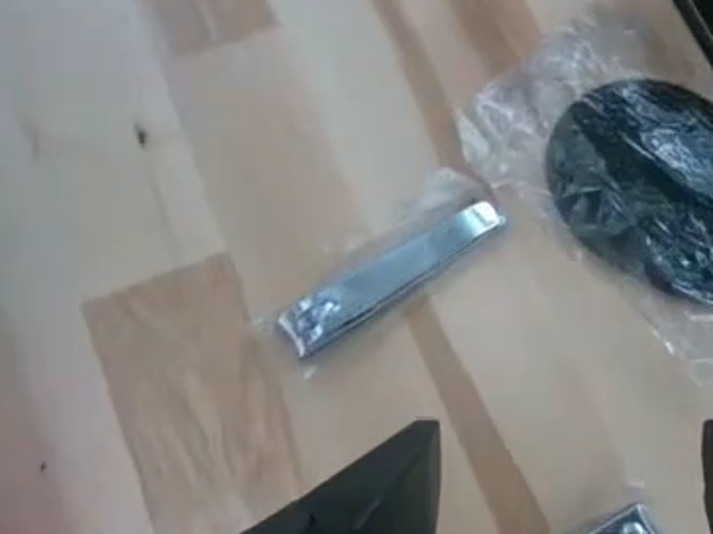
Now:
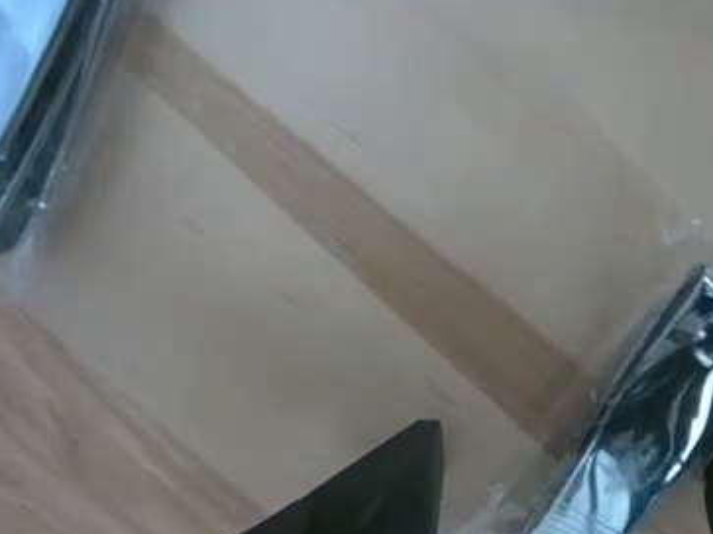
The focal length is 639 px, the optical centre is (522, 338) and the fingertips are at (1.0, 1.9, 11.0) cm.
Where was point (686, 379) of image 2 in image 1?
out of view
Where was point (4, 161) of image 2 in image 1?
[338, 328]
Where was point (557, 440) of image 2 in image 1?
out of view
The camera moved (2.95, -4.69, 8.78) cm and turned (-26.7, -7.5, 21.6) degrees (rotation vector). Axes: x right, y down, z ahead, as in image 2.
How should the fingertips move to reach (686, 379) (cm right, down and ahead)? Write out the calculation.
Same point in image 1: out of view, so can't triangulate
Depth ≈ 9.7 cm
Right of the camera = (x - centre x) × depth / focal length = (686 - 522) × 9.7 / 639 = 2.5 cm
Down from the camera = (y - centre y) × depth / focal length = (379 - 338) × 9.7 / 639 = 0.6 cm
Offset = (right, down, depth) - fingertips = (2.5, 0.6, 9.7) - (1.0, 1.9, 11.0) = (1.5, -1.3, -1.3) cm
Would the fingertips close on that exact spot? maybe
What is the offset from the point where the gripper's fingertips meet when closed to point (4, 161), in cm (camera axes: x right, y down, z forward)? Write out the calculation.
Same point in image 1: (338, 328)
Lens distortion: small
Without the rotation = (338, 328) rotated by (26.7, 7.5, -21.6) degrees = (363, 79)
Disparity in x = 363 - 4 = 359 px
Pixels from centre = 363 - 522 = -159 px
Depth = (focal length × move right - pixels from centre × move ahead) / disparity = (639 × 2.95 - (-159) × 8.78) / 359 = (1885.05 - (-1396.02)) / 359 = 3281.07 / 359 = 9.1 cm
Right of the camera = (x - centre x) × depth / focal length = (4 - 522) × 9.1 / 639 = -7.4 cm
Down from the camera = (y - centre y) × depth / focal length = (161 - 338) × 9.1 / 639 = -2.5 cm
Offset = (right, down, depth) - fingertips = (-7.4, -2.5, 9.1) - (1.0, 1.9, 11.0) = (-8.4, -4.4, -1.9) cm
Would the fingertips close on that exact spot? no
